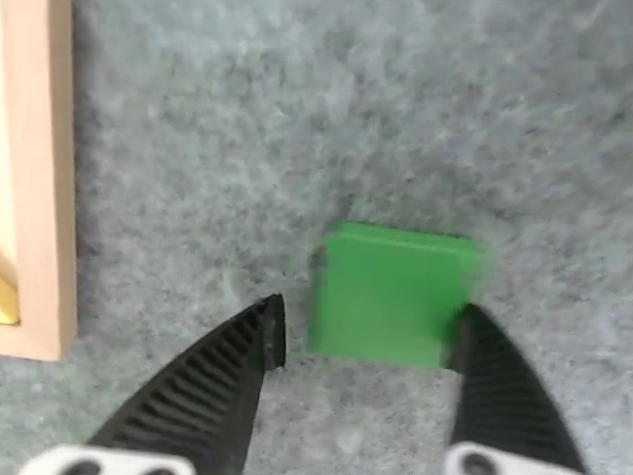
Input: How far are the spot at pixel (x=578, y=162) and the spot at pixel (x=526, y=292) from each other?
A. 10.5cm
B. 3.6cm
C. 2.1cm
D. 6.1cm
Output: B. 3.6cm
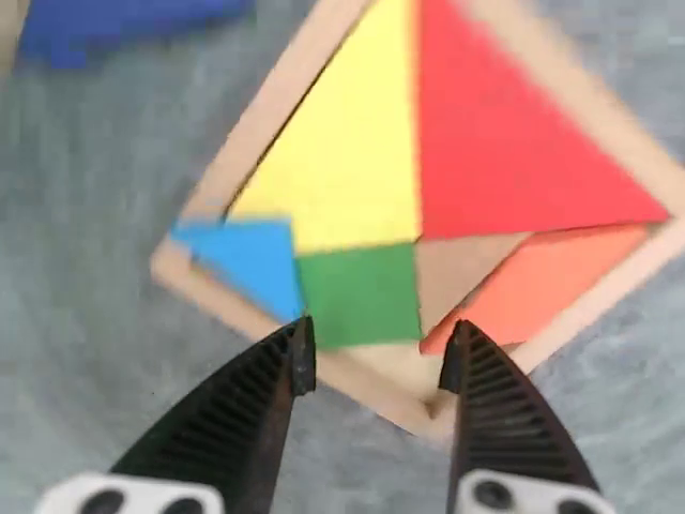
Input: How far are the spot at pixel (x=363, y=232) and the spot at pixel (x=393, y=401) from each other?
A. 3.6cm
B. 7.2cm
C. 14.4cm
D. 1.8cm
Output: B. 7.2cm
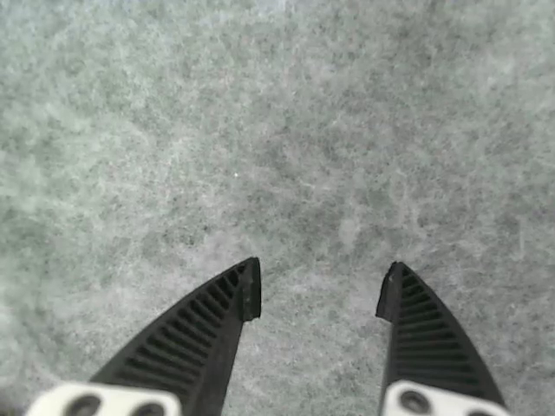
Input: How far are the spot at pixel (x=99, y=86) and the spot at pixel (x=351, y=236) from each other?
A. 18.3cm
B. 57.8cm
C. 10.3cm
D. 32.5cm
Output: C. 10.3cm
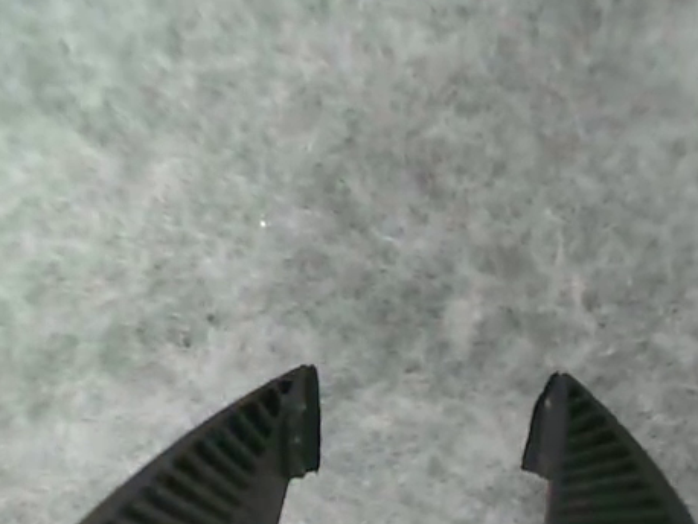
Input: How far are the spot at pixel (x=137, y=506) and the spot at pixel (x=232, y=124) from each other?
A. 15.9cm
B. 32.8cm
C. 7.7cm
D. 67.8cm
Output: C. 7.7cm
